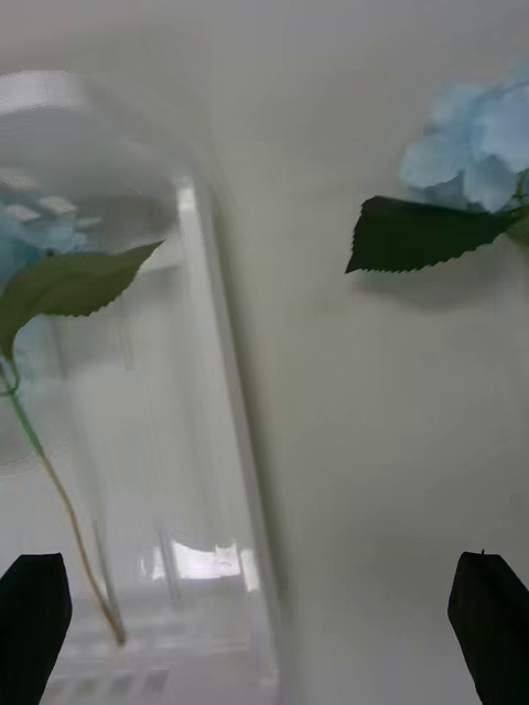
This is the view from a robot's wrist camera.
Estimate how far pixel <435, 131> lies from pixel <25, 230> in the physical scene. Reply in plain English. About 27.2 cm.
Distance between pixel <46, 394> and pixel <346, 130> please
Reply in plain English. Looks like 27.0 cm.
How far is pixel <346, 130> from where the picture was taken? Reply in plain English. Roughly 27.6 cm.
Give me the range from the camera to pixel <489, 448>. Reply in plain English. Approximately 28.8 cm.
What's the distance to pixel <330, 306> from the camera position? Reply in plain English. 28.7 cm or so.
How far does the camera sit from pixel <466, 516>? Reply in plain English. Around 29.3 cm.
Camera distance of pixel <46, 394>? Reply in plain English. Pixel <46, 394> sits about 30.3 cm away.
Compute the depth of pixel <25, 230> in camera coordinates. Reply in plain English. 28.3 cm, roughly.
